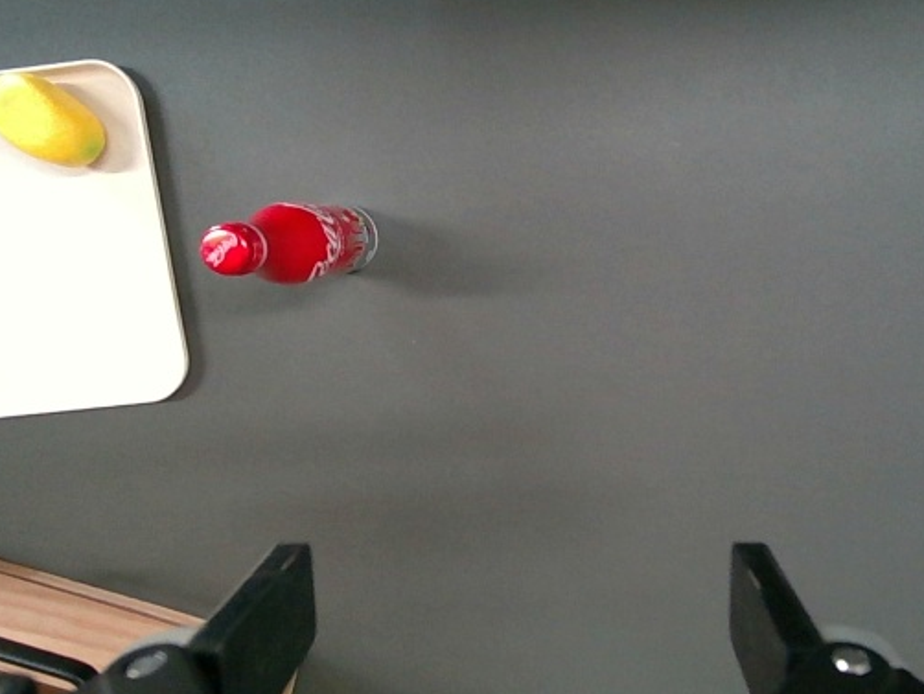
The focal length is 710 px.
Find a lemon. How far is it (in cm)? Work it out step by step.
Location: (37, 116)
Opposite edges: (27, 151), (62, 89)
Span in the image = sqrt((62 - 27)^2 + (151 - 89)^2) = 71 px
True span ≈ 5.3 cm
Distance from the camera = focal length * true span / span in the image = 710 * 5.3 / 71 = 53.0 cm
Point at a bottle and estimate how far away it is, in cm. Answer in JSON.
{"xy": [289, 242], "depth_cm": 41.8}
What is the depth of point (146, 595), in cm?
59.6
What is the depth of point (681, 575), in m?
0.579
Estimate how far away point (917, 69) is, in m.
0.522
